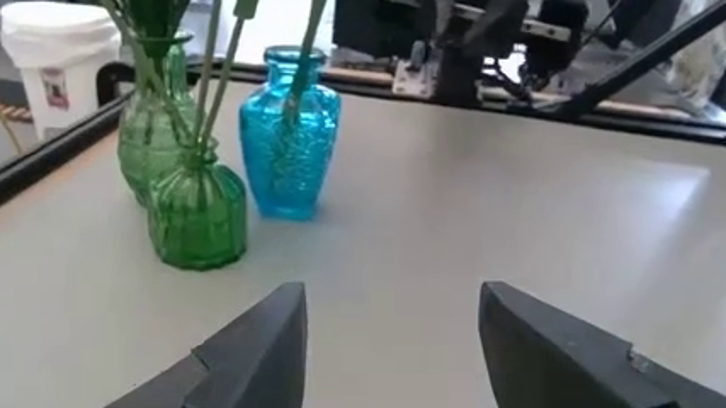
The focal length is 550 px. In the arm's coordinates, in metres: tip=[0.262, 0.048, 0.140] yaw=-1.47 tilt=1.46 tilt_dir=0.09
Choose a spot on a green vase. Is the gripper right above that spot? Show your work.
Green vase: pixel (198, 198)
Spot straight below the gripper: below the image
Gap right in the image ≈ -0.101 m
Gap up in the image ≈ 0.241 m
Image right, in the arm's axes = (cos(yaw), sin(yaw)) = (cos(-1.47), sin(-1.47)) = (0.101, -0.995)
Image up, in the arm's axes = (-sin(yaw), cos(yaw)) = (0.995, 0.101)
Move = gap right × image right + gap up × image up = -0.101 × (0.101, -0.995) + 0.241 × (0.995, 0.101) = (0.230, 0.125) m
New position = tip + move = (0.262, 0.048) + (0.230, 0.125) = (0.492, 0.173) m
Length of the move = √(0.230² + 0.125²) = 0.262 m
Lined up (within 0.02 m)? 0.262 ≥ 0.02, so no
